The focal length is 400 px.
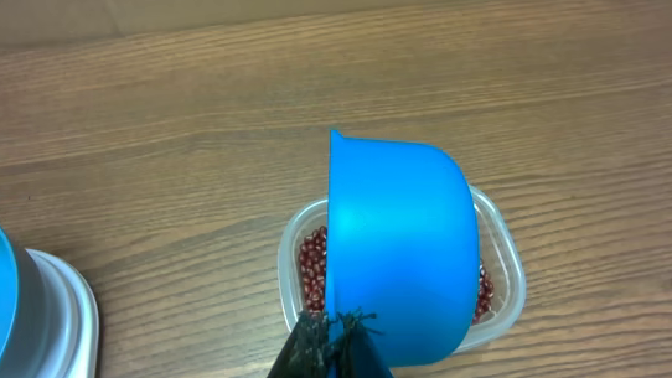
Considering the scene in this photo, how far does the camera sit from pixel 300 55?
44.9cm

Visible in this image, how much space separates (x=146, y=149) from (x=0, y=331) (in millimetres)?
184

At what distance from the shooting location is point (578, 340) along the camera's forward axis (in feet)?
1.02

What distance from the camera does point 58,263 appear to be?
1.020 feet

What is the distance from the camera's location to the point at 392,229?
0.358 ft

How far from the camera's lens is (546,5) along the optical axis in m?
0.49

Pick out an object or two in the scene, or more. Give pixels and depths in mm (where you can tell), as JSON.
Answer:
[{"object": "blue scoop", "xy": [399, 244], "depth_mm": 108}, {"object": "beans", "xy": [314, 269], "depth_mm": 277}, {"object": "clear tub", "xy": [506, 280]}]

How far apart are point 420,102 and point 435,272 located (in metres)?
0.34

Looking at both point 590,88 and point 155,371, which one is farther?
point 590,88

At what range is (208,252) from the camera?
1.121ft

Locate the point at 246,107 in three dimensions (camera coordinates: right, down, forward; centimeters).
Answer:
(-9.2, -8.4, 41.4)

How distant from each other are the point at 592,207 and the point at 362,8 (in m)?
0.33

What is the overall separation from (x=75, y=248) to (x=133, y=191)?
0.07 m

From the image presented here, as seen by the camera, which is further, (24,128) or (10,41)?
(10,41)

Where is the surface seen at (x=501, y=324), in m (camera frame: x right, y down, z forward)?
(0.103, 0.084, 0.247)

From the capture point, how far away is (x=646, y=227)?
358 mm

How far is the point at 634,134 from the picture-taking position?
406 mm

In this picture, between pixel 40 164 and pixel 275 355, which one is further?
pixel 40 164
